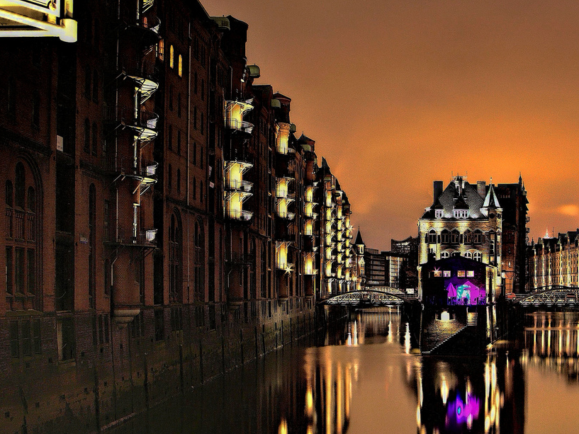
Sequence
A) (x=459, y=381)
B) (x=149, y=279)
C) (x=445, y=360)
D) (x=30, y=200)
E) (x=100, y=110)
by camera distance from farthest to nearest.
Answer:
(x=445, y=360) > (x=459, y=381) > (x=149, y=279) > (x=100, y=110) > (x=30, y=200)

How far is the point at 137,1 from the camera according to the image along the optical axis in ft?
119

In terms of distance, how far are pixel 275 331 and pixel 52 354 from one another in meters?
44.3

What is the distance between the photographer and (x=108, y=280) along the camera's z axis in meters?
34.8

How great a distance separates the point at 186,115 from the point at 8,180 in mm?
22011

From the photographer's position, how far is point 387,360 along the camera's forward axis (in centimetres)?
6482

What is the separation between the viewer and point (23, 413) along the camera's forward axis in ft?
80.9

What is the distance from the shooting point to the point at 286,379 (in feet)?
165

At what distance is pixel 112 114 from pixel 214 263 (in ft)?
64.3

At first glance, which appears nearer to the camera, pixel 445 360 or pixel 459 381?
pixel 459 381

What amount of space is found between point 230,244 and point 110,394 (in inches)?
1014

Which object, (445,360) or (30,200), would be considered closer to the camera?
(30,200)

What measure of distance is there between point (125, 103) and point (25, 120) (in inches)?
386

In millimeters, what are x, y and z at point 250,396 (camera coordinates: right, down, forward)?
(-1805, 8672, 42743)

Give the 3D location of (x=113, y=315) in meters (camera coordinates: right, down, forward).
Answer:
(-6.68, 3.76, 34.62)

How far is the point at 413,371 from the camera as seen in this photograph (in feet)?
189

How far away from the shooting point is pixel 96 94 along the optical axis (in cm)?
3316

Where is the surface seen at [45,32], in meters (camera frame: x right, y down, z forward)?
(-1.18, -0.91, 4.40)

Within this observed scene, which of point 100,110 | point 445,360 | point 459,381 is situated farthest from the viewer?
point 445,360

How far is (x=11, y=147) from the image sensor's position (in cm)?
2606

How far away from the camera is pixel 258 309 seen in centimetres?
6538

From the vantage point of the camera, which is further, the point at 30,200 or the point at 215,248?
the point at 215,248

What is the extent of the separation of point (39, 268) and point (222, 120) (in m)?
29.6
